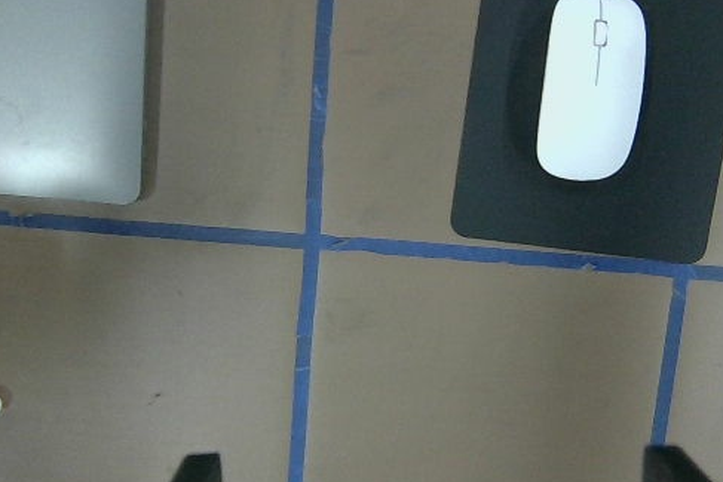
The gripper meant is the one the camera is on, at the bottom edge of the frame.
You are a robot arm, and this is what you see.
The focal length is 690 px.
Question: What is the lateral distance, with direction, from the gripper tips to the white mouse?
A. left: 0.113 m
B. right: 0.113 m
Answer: B

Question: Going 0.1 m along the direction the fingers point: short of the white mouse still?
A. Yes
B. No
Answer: A

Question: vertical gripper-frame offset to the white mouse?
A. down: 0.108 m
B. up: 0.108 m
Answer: B

